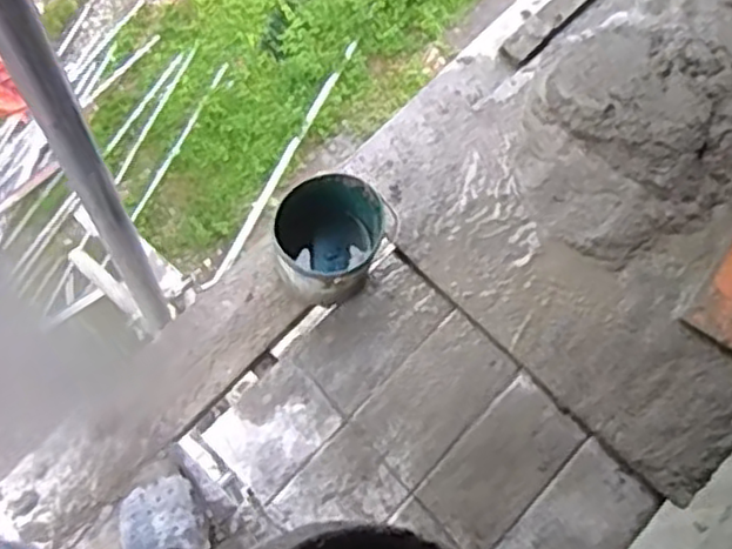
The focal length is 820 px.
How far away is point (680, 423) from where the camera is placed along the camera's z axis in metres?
1.38

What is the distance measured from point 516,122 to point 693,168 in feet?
1.07

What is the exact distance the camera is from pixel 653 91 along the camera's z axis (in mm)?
1495

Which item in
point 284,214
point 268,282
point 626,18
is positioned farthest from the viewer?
point 626,18

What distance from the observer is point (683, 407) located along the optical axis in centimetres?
138.9

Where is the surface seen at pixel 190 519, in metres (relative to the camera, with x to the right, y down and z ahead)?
(-0.269, 0.374, 1.267)

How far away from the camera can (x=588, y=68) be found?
5.017 ft

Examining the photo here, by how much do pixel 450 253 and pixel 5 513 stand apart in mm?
857

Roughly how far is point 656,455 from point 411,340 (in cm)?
43.5

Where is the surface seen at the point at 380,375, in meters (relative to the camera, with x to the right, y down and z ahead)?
(0.023, 0.173, 1.423)

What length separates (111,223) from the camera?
1.03 meters

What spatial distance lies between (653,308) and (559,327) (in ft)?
0.56

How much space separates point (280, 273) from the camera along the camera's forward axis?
56.65 inches

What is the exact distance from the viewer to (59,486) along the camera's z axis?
4.346ft

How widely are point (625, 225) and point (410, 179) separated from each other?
1.285ft

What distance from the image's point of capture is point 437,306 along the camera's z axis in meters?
1.46

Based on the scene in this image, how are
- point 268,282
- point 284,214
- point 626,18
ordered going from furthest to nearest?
point 626,18, point 268,282, point 284,214

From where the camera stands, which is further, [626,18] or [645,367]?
[626,18]

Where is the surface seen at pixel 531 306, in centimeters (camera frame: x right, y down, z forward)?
(28.7, 5.4, 144.1)

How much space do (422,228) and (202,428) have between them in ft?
1.70

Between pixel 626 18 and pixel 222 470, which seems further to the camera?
pixel 626 18

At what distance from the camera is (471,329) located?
1.44 metres
